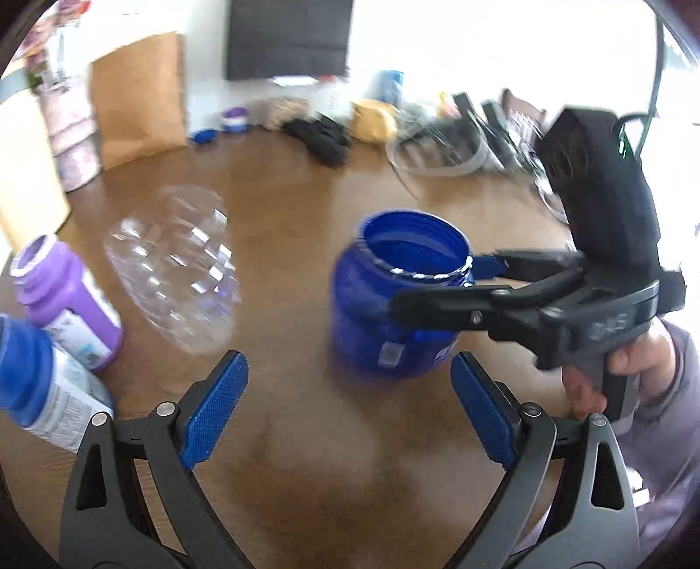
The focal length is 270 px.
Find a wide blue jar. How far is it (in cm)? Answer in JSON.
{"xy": [399, 250], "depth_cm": 17.1}
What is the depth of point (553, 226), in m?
0.389
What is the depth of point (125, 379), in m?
0.135
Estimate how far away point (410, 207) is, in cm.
33.3
